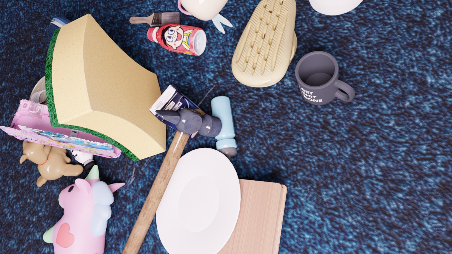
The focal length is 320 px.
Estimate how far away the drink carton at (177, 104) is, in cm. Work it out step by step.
Edges: (169, 85), (203, 114)
True span ≈ 8.8 cm
Apparent span = sqrt((203 - 169)^2 + (114 - 85)^2) = 45 px
Distance = focal length * true span / apparent span = 320 * 8.8 / 45 = 62.6 cm
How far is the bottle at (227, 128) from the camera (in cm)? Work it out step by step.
Edges: (220, 95), (228, 158)
True span ≈ 12.5 cm
Apparent span = sqrt((228 - 220)^2 + (158 - 95)^2) = 64 px
Distance = focal length * true span / apparent span = 320 * 12.5 / 64 = 62.5 cm
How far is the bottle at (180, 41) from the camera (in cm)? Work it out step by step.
Edges: (147, 32), (206, 43)
True span ≈ 13.6 cm
Apparent span = sqrt((206 - 147)^2 + (43 - 32)^2) = 60 px
Distance = focal length * true span / apparent span = 320 * 13.6 / 60 = 72.5 cm
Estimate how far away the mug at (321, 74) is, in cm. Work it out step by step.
Edges: (299, 88), (353, 88)
True span ≈ 9.5 cm
Apparent span = 353 - 299 = 54 px
Distance = focal length * true span / apparent span = 320 * 9.5 / 54 = 56.3 cm
